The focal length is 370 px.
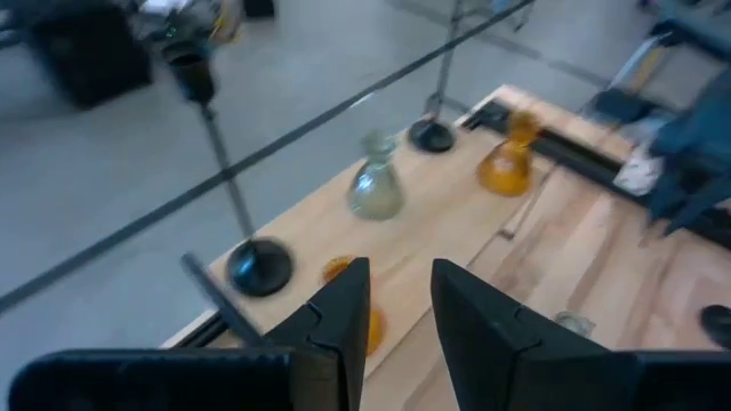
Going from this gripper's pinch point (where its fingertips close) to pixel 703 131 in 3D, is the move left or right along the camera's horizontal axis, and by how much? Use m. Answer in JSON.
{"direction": "right", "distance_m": 0.249}

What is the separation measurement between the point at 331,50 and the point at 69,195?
178.7 centimetres

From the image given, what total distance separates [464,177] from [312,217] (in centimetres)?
20.2

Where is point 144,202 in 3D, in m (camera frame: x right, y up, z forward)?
(-1.018, 0.029, 1.669)

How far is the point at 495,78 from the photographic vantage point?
2.449 meters

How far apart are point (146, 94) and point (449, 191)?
7.680ft

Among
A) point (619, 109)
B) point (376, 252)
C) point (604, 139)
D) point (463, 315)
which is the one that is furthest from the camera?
point (604, 139)

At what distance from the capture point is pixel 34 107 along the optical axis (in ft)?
6.747

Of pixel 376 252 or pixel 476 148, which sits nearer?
pixel 376 252

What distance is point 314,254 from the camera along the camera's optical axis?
15.54 inches

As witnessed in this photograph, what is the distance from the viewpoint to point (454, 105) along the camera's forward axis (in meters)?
2.224

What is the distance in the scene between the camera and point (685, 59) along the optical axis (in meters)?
2.647

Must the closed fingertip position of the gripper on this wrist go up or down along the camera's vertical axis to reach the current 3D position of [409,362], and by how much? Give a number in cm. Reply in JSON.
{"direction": "down", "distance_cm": 17.6}

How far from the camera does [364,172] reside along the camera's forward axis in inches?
16.25

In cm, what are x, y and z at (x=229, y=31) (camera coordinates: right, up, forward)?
(-102.7, 130.6, 270.3)

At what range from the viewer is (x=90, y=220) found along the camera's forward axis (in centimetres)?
159.1

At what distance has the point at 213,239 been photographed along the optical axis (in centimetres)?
155.6

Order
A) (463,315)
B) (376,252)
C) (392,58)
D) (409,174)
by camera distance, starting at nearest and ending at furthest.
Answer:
(463,315), (376,252), (409,174), (392,58)

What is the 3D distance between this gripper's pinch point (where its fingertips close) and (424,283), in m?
0.277

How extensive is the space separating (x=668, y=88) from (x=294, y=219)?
2.947 meters

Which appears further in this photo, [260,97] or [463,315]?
[260,97]

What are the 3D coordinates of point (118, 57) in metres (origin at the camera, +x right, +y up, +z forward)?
(-1.400, 0.846, 2.046)

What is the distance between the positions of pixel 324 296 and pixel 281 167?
183.5 cm

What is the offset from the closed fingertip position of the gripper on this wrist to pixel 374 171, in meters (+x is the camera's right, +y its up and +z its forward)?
(-0.004, 0.060, 0.298)

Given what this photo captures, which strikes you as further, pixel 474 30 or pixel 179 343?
pixel 474 30

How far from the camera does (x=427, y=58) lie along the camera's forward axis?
2543mm

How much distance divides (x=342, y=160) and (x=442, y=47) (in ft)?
4.532
